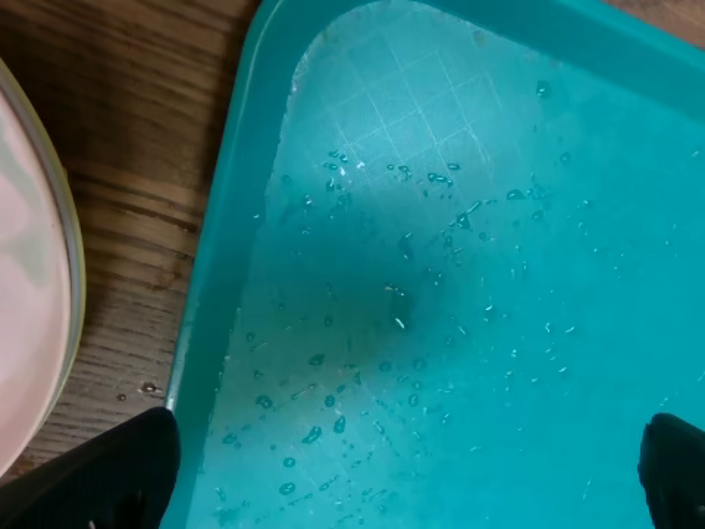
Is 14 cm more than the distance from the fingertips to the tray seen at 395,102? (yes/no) yes
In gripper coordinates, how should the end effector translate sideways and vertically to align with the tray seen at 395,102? 0.4 cm to the left, 5.2 cm up
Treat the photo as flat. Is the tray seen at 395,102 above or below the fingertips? above
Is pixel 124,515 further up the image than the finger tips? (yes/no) no
